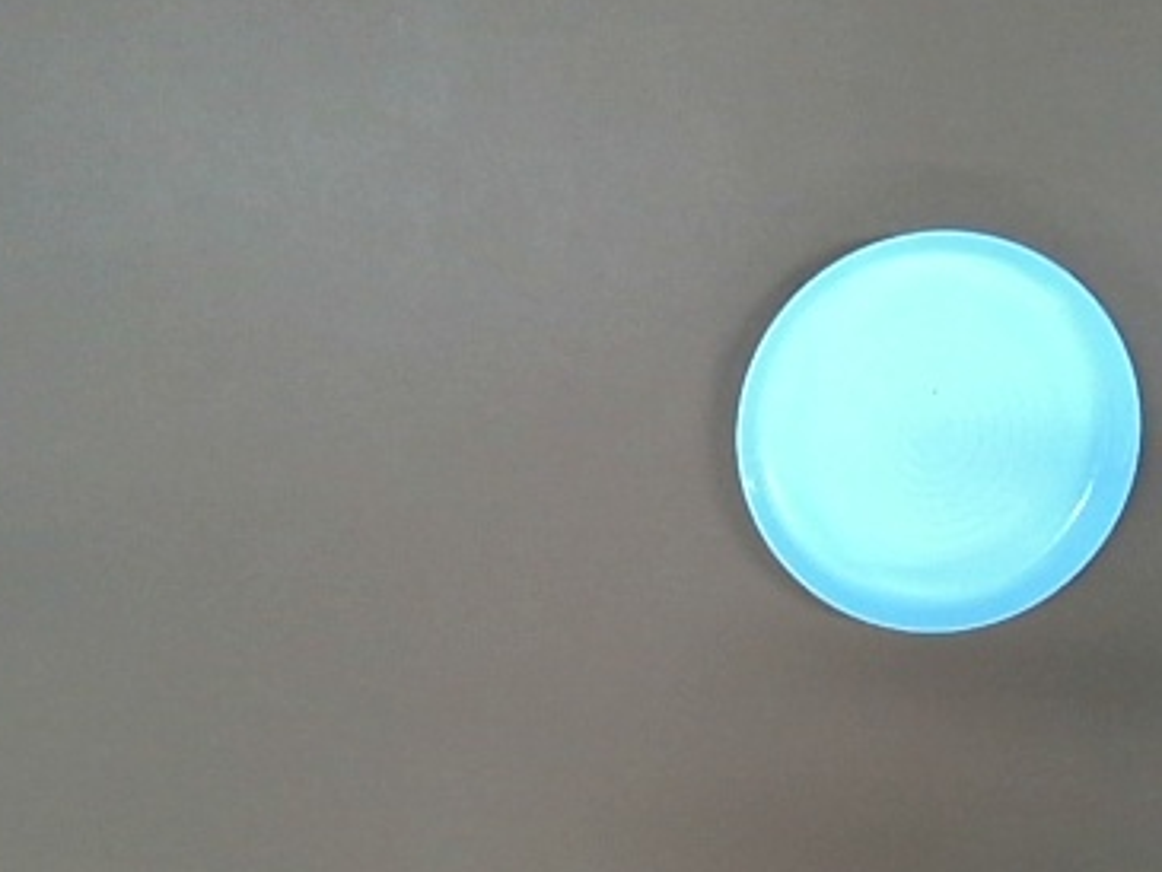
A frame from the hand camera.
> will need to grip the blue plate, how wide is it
18.5 cm
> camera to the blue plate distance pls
57.8 cm
